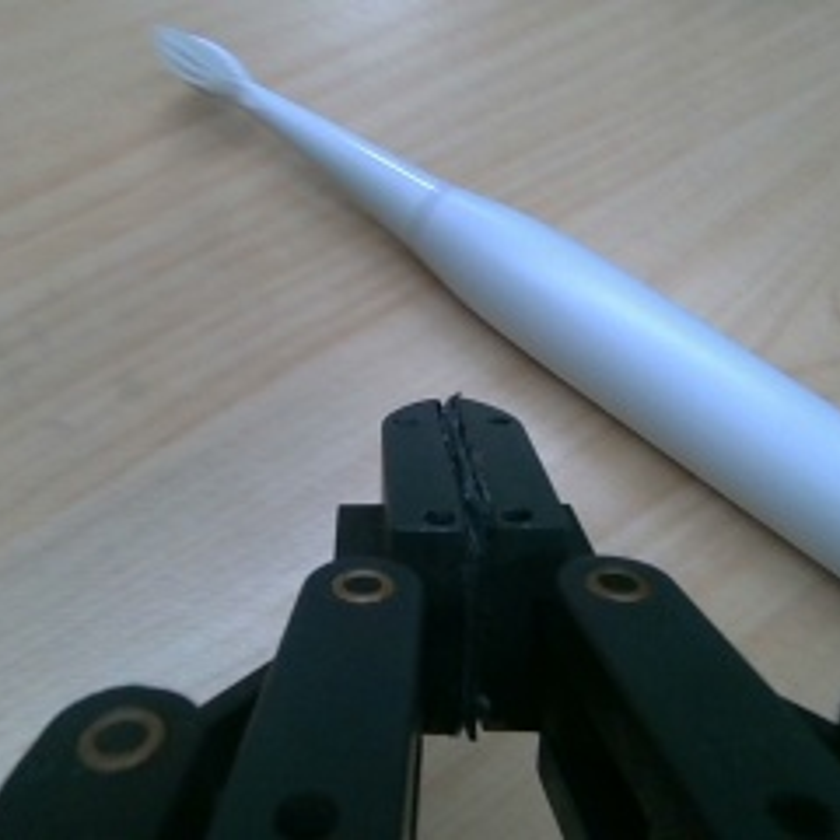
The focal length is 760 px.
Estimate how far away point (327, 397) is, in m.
0.159
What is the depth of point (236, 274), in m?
0.171
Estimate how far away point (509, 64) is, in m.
0.201
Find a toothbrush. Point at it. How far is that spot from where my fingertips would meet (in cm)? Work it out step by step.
Where the fingertips would meet: pixel (433, 463), depth ≈ 11.2 cm
Toothbrush: pixel (673, 358), depth ≈ 14.3 cm
Forward = object depth - fingertip depth = 14.3 - 11.2 = 3.1 cm
Right of the fingertips ≈ 4.8 cm
Down from the fingertips ≈ -1.8 cm
Distance = sqrt(forward^2 + right^2 + down^2) = sqrt(3.1^2 + 4.8^2 + (-1.8)^2) = 6.0 cm
